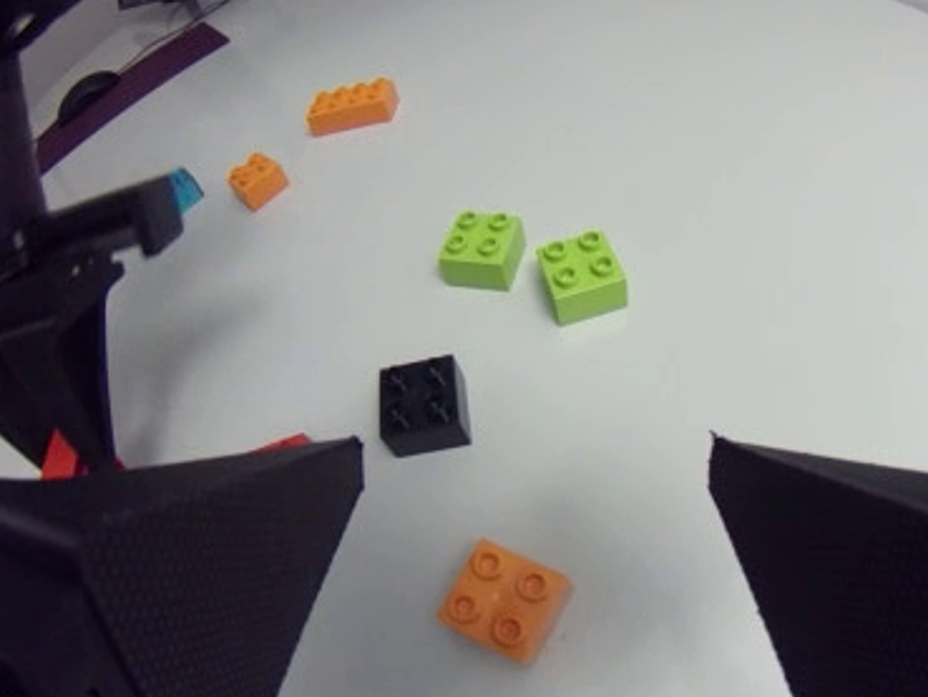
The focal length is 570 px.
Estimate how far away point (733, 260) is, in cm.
25.8
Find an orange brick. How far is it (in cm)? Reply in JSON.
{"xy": [506, 595], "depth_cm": 16.0}
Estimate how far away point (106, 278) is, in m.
0.138
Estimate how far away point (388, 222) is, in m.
0.312
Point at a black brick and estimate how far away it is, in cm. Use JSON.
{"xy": [426, 406], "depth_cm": 20.7}
